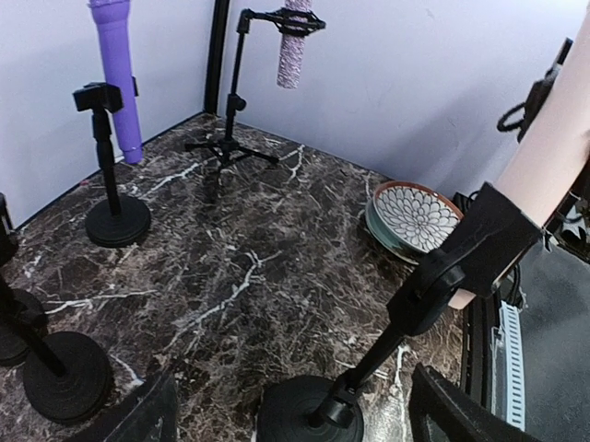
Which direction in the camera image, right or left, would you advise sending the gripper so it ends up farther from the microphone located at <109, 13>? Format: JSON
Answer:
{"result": "right"}
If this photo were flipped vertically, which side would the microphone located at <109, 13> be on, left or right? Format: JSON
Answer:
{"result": "left"}
